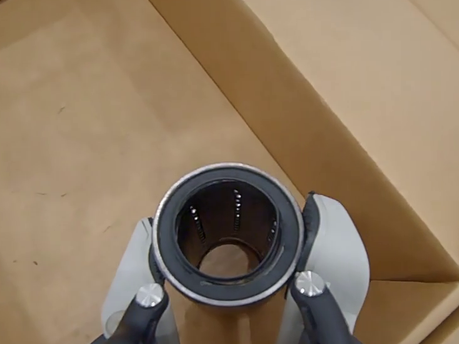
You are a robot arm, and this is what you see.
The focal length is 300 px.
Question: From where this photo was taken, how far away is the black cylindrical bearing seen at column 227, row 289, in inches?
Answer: Roughly 3.9 inches from the viewpoint.

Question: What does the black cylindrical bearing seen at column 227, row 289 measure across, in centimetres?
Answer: roughly 5.2 centimetres

